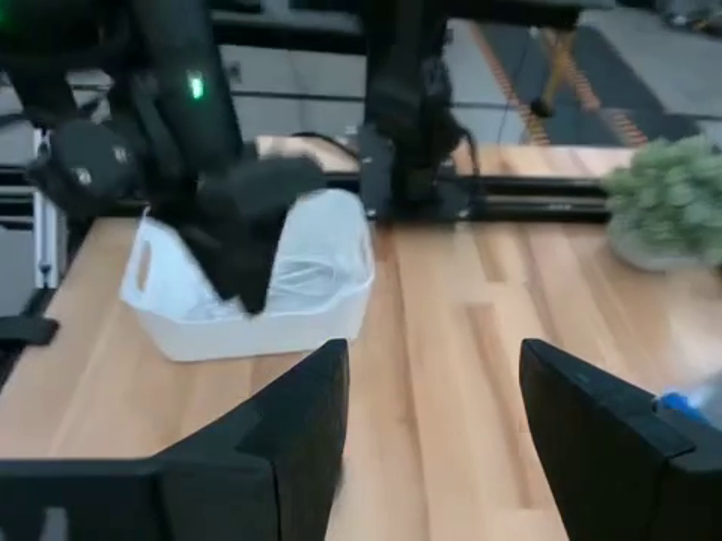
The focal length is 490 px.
what is distance between the small green plant located at (682, 200) and the spot at (659, 59)
Report lengths in centimeters. Answer: 368.7 cm
So how far away from us is the white bin located at (266, 331) in this picture (centimeters)? Answer: 41.5 cm
Say the depth of the small green plant located at (682, 200). Report lengths in centimeters. Answer: 44.0 cm
